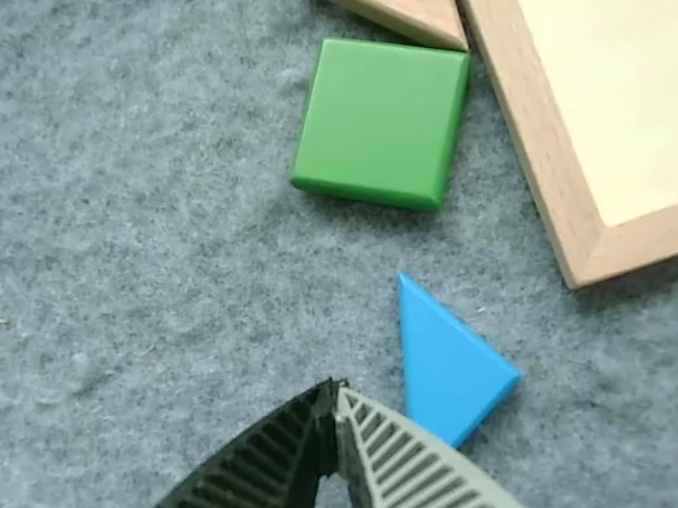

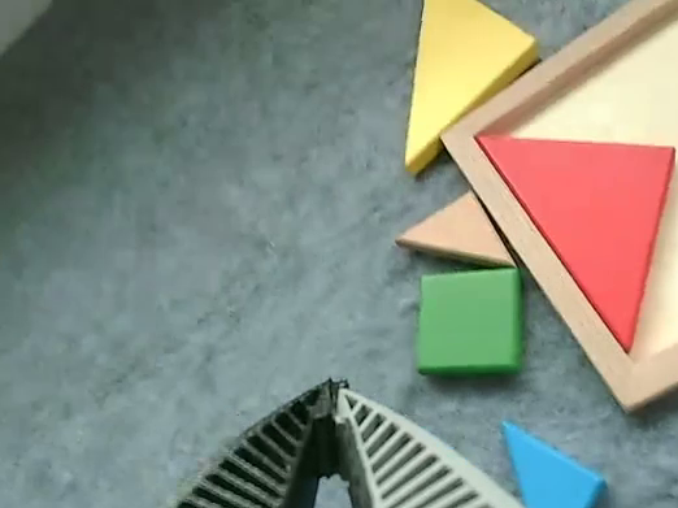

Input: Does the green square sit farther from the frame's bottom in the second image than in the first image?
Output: No
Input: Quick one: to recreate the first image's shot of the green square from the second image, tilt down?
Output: Yes
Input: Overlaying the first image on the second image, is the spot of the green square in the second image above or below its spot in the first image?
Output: Below
